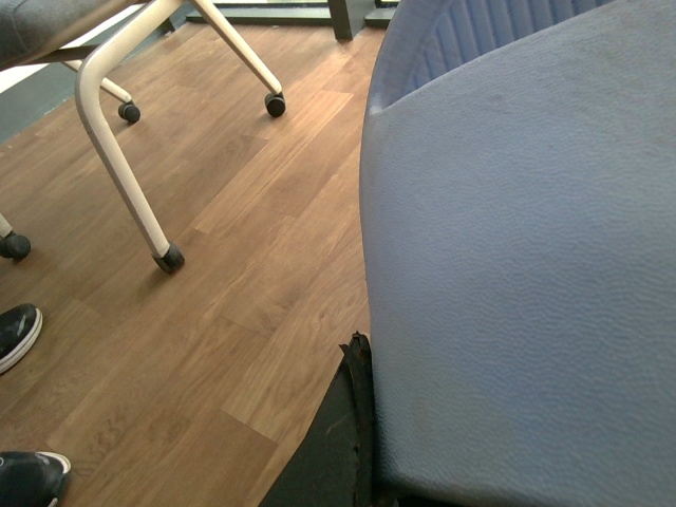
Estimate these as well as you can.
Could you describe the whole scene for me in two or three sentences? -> A blue padded chair with a leathery surface fills the right side of the view, above a brown wood-look floor. At the upper left is a gray seat on pale tubular legs with black casters. Two dark shoes with white-edged soles peek in at the lower left.
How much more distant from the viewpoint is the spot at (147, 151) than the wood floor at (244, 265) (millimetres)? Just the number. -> 342
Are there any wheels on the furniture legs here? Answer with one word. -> Yes
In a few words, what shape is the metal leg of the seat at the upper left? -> A tube with a rounded bend
